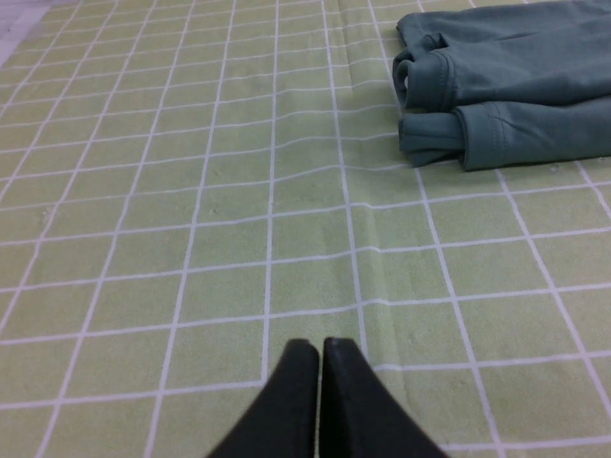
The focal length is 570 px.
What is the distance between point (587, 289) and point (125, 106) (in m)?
0.368

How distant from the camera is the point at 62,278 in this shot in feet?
1.064

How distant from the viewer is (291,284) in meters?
0.301

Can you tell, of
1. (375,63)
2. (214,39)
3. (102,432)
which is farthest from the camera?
(214,39)

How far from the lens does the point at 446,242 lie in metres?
0.311

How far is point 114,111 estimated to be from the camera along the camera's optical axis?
1.540 ft

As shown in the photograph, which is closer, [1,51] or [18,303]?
[18,303]

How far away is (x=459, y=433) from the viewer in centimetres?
22.9

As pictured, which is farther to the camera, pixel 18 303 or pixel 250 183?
pixel 250 183

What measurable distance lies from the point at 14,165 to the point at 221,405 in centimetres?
27.4

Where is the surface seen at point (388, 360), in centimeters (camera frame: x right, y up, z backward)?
(3.7, -6.0, -25.8)

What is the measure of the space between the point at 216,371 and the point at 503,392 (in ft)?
0.414

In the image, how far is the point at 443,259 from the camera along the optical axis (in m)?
0.302

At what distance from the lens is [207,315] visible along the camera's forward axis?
291 mm

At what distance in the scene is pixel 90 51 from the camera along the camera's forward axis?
57.0 centimetres

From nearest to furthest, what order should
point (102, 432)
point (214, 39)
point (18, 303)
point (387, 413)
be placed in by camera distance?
point (387, 413), point (102, 432), point (18, 303), point (214, 39)

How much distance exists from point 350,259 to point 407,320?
0.169 ft

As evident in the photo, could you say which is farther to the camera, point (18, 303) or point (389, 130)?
point (389, 130)

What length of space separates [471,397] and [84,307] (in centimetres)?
20.0

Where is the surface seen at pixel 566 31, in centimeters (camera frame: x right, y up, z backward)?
(18.6, 14.1, -41.2)

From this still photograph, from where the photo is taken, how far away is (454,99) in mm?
361

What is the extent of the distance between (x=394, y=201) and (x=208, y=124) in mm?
170

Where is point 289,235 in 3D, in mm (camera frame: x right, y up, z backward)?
(-9, -4, -330)
